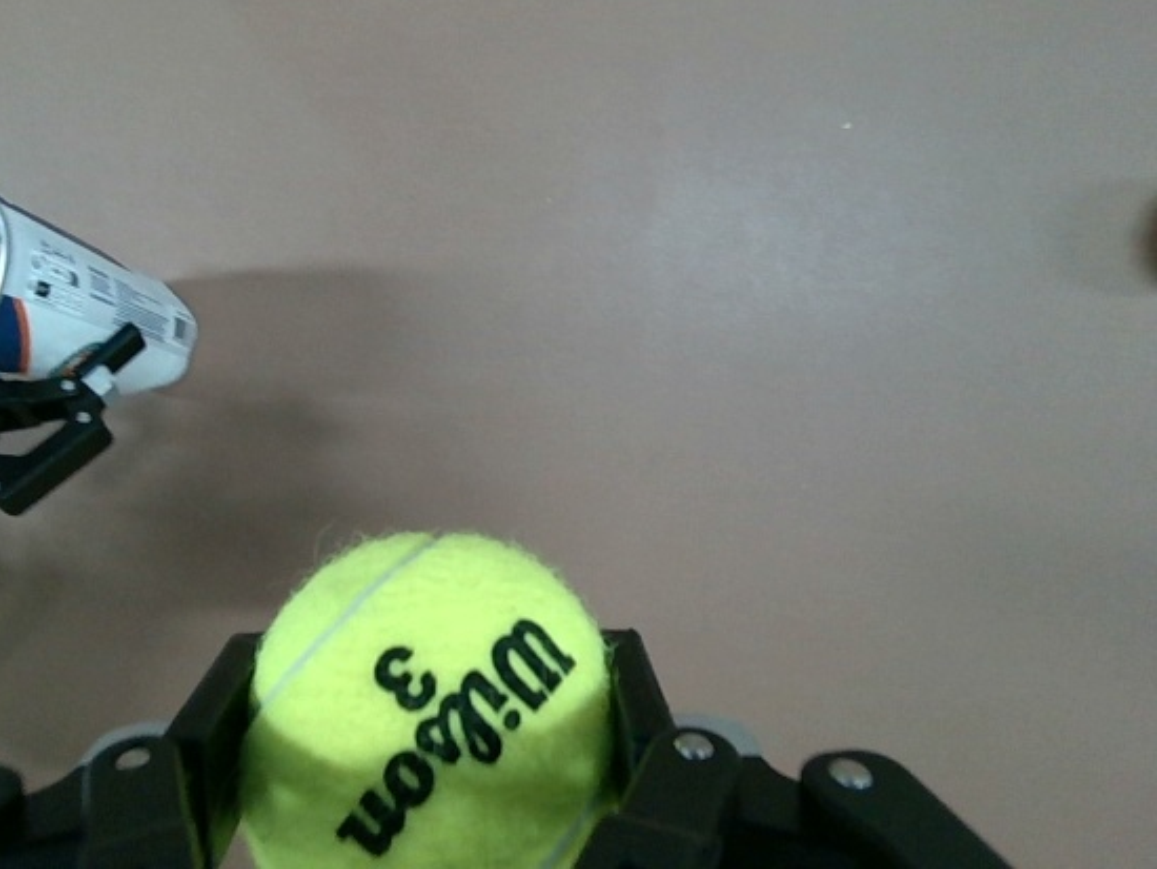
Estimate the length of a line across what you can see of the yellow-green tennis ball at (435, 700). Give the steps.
Actual span ≈ 5.7 cm
Opposite edges: (255, 700), (609, 700)
Span in pixels = 609 − 255 = 354 px
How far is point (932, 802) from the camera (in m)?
0.098
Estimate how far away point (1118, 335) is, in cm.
48.5
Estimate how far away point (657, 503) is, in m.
0.507
